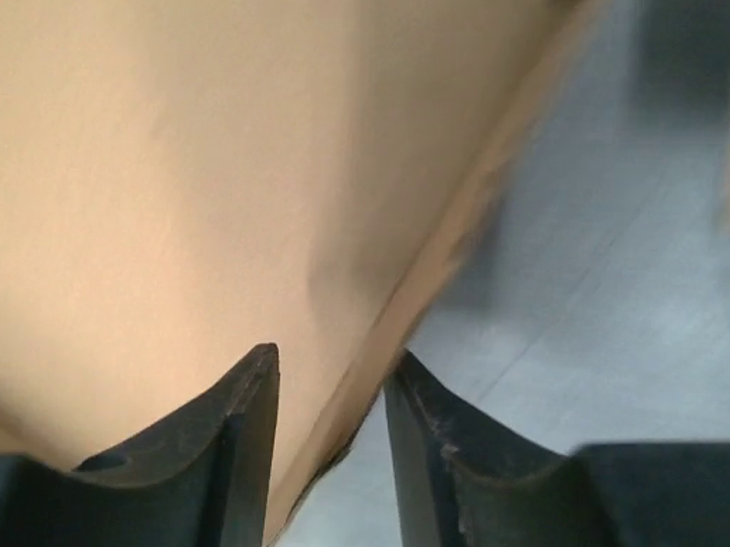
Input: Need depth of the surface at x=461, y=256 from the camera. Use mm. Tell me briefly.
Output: 157 mm from the camera.
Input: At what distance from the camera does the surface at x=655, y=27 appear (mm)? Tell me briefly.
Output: Estimated at 125 mm.
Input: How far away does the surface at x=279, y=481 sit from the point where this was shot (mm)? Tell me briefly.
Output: 214 mm or so.
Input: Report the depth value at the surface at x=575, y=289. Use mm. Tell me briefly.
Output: Maybe 151 mm.
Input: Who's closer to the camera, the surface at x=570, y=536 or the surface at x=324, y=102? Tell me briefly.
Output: The surface at x=570, y=536, it seems.
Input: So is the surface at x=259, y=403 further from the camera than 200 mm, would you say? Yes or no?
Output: No
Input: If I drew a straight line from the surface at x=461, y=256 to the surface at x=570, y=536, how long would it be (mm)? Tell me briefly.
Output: approx 120 mm
